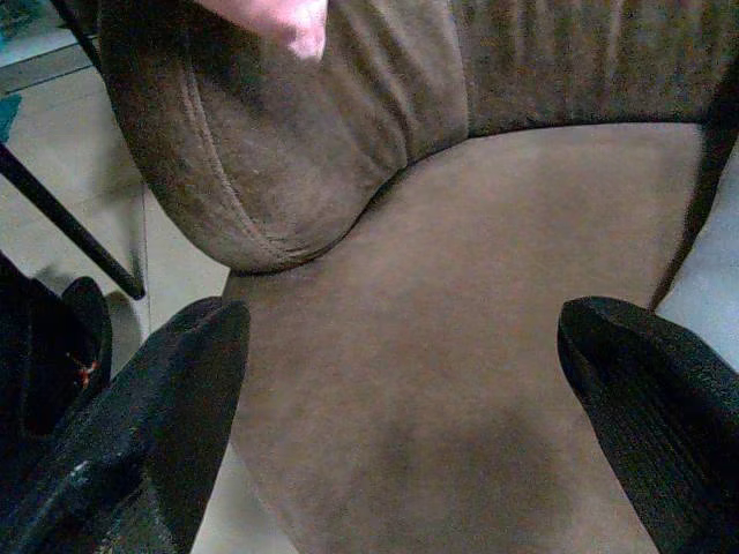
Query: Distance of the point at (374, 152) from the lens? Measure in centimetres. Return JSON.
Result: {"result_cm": 44.3}
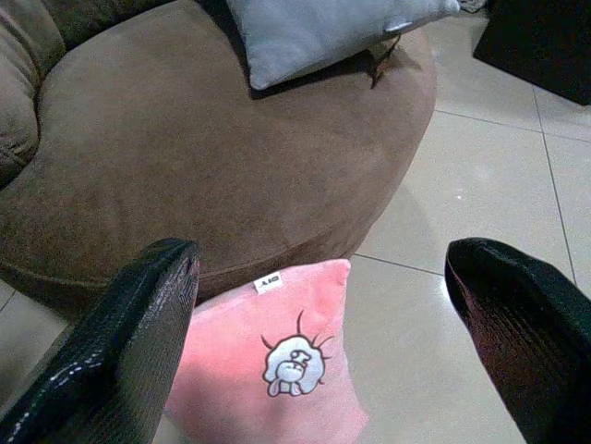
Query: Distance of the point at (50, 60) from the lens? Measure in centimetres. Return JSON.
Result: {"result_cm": 55.2}
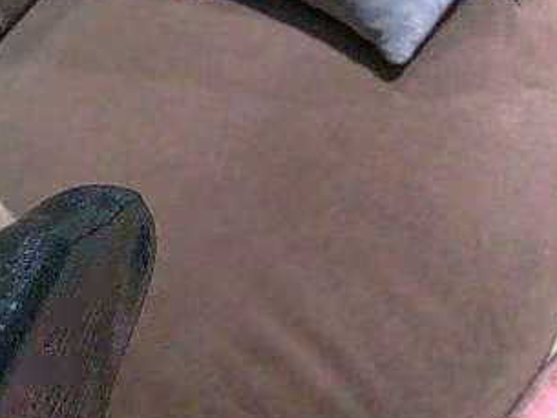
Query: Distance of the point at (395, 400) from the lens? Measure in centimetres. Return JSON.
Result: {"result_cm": 41.9}
